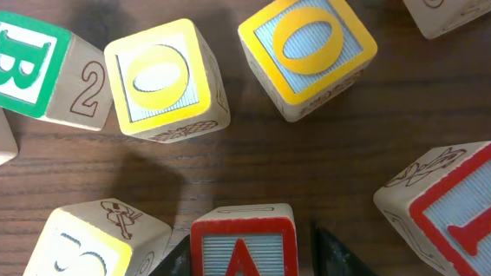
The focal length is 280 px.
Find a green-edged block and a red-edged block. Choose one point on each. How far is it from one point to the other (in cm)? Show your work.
Green-edged block: pixel (25, 44), depth ≈ 9.0 cm
Red-edged block: pixel (244, 238), depth ≈ 7.6 cm
Gap across the image ≈ 9.2 cm
Depth gap = 9.0 - 7.6 = 1.4 cm
Distance = sqrt(gap across the image^2 + depth gap^2) = sqrt(9.2^2 + 1.4^2) = 9.3 cm
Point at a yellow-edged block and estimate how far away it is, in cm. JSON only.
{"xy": [310, 48], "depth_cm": 7.9}
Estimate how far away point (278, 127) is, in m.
0.11
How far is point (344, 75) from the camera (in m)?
0.08
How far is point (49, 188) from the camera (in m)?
0.12
